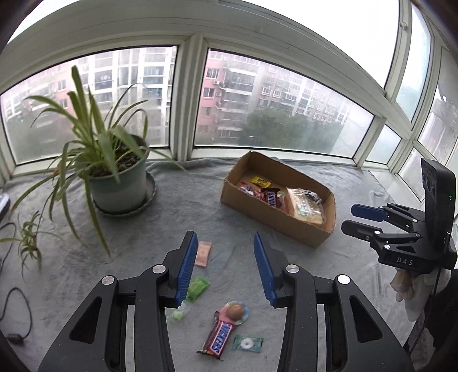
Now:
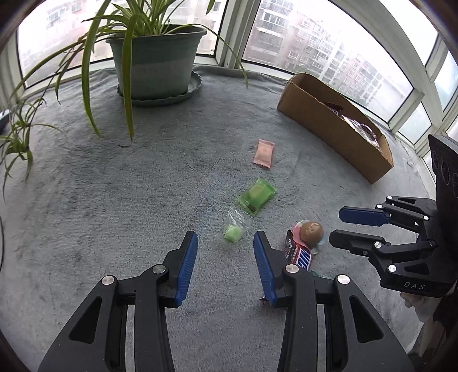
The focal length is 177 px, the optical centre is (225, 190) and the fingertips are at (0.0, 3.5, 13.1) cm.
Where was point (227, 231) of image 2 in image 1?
[173, 314]
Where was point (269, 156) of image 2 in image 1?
[206, 256]
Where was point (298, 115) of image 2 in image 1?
[238, 206]
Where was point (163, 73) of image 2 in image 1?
[122, 197]
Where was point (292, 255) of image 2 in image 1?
[215, 328]
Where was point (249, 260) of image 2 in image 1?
[191, 329]
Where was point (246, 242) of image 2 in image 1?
[188, 318]
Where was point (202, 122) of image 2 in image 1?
[157, 232]
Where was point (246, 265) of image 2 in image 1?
[189, 331]
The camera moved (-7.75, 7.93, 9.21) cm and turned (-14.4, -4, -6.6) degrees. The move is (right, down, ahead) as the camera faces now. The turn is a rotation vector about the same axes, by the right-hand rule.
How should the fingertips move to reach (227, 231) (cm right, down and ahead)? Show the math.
Same point in image 1: (173, 314)
Lens distortion: too large to triangulate
Depth by eye ~ 15.7 cm
Right of the camera = (x - centre x) * depth / focal length = (227 - 225) * 15.7 / 177 = 0.2 cm
Down from the camera = (y - centre y) * depth / focal length = (231 - 190) * 15.7 / 177 = 3.6 cm
Offset = (right, down, depth) - fingertips = (0.2, 3.6, 15.7) - (0.0, 3.5, 13.1) = (0.2, 0.1, 2.6) cm
Would closing now pinch that exact spot? no
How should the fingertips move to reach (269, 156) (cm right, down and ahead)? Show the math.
Same point in image 1: (206, 256)
Lens distortion: too large to triangulate
Depth by eye ~ 21.9 cm
Right of the camera ~ 5.7 cm
Down from the camera ~ -4.3 cm
Offset = (right, down, depth) - fingertips = (5.7, -4.3, 21.9) - (0.0, 3.5, 13.1) = (5.7, -7.8, 8.8) cm
Would closing now pinch that exact spot? no
